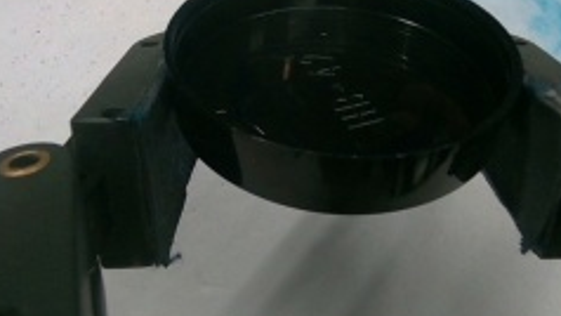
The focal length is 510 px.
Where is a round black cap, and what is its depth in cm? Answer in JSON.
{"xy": [340, 83], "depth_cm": 10.0}
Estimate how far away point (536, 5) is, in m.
0.166
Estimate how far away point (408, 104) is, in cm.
9.8
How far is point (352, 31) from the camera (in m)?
0.108
